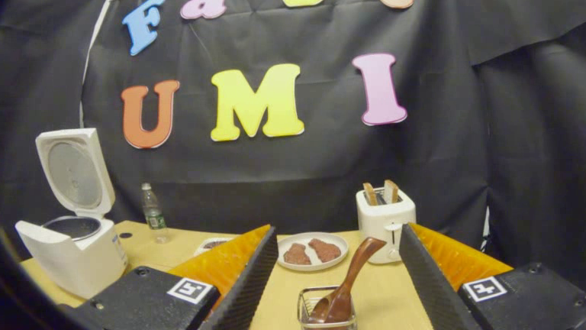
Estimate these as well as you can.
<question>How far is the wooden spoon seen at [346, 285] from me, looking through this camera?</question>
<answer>31.4 centimeters.</answer>
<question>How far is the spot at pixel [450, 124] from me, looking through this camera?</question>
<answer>80.2 centimeters.</answer>
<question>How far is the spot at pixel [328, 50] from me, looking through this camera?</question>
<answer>85.9 centimeters.</answer>
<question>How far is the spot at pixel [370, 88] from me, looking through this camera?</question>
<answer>83.6 centimeters.</answer>
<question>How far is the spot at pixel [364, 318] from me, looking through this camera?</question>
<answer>34.3 centimeters.</answer>
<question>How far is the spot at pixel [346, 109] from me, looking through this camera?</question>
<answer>85.8 centimeters.</answer>
